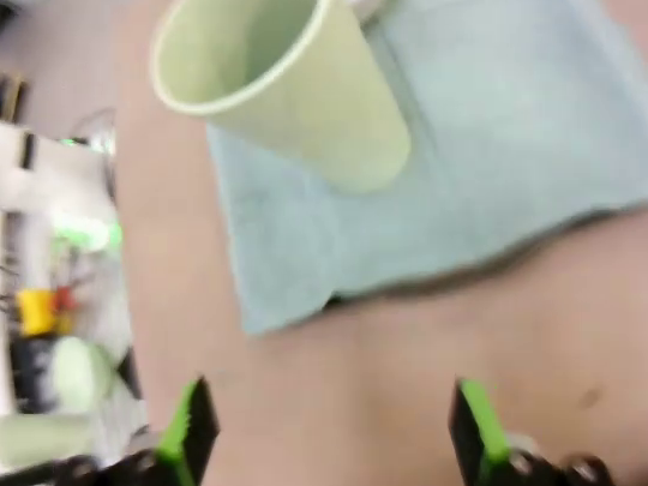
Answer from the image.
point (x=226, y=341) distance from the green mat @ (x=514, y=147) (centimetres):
24.9
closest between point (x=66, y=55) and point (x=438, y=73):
point (x=438, y=73)
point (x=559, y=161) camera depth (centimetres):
22.7
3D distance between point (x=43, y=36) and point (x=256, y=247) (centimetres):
350.7
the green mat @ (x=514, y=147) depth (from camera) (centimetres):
24.1
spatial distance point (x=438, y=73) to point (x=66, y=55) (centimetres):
289.9
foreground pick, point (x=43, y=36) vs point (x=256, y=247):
point (x=256, y=247)
